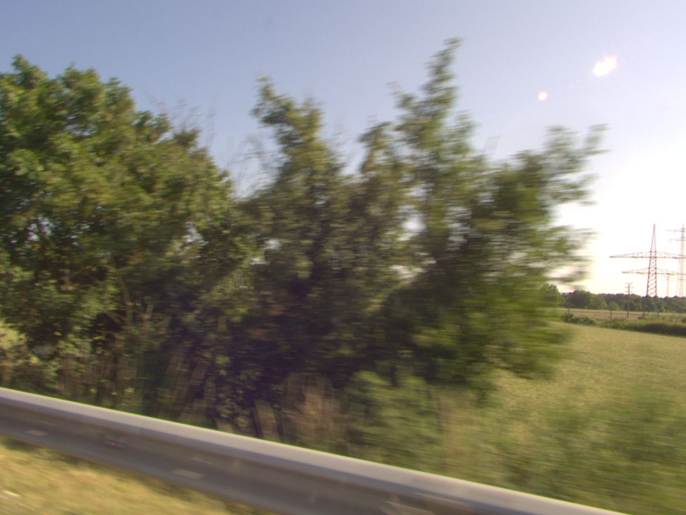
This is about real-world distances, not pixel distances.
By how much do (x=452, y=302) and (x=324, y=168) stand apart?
7.97ft

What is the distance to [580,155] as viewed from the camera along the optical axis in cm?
626

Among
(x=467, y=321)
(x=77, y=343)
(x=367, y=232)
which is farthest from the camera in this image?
(x=77, y=343)

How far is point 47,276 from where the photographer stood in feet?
37.2

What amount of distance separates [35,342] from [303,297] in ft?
18.8

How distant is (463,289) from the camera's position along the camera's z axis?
21.4ft

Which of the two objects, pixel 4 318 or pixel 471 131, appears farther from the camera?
pixel 4 318

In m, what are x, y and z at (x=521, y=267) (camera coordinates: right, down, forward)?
(2.20, 0.12, 6.84)

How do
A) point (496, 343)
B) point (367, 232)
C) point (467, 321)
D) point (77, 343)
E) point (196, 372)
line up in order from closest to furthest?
point (467, 321)
point (496, 343)
point (367, 232)
point (196, 372)
point (77, 343)

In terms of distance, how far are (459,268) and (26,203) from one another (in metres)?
7.53

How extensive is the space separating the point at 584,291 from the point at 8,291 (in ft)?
29.7

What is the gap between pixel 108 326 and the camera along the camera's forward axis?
11742 millimetres

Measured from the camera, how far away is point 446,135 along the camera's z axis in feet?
20.1

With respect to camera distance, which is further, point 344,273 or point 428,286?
point 344,273

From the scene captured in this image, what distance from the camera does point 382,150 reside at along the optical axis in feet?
25.5

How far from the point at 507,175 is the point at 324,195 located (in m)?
2.76

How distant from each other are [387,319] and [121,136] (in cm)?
634

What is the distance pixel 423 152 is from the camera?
7007 mm

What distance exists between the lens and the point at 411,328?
6.41m

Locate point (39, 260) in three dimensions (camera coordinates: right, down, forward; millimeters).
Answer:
(-6448, 66, 11265)

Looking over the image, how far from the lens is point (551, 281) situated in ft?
24.6

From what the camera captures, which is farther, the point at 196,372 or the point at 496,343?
the point at 196,372

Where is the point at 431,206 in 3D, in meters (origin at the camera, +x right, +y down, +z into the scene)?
(1.12, -0.61, 6.97)
